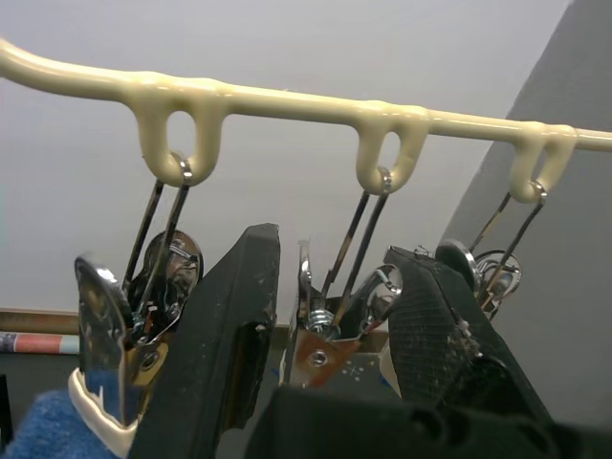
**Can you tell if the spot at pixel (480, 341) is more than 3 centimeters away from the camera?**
yes

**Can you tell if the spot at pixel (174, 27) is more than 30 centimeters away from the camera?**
yes

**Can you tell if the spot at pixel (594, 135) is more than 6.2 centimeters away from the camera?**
yes

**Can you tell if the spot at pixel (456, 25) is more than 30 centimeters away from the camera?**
yes

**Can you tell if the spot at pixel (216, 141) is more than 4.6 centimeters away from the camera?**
yes

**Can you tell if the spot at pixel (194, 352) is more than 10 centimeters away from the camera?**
no

